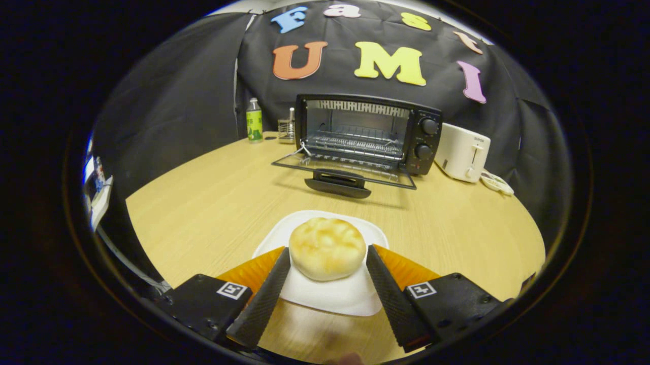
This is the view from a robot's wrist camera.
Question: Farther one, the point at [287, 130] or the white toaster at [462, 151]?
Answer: the point at [287, 130]

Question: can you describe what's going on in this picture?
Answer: a gripper's two jaws are on either side of a round bun sitting on a white plate. behind it there's a black toaster oven with its door open, plus a white appliance and a green bottle. colorful letters hang on a dark backdrop at the back.

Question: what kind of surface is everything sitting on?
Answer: a light wood-look table

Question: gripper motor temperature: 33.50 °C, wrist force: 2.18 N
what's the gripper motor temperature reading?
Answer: the gripper motor is at 33.50 °C.

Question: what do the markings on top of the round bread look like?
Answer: it has patchy golden-brown toasted marks over a paler surface.

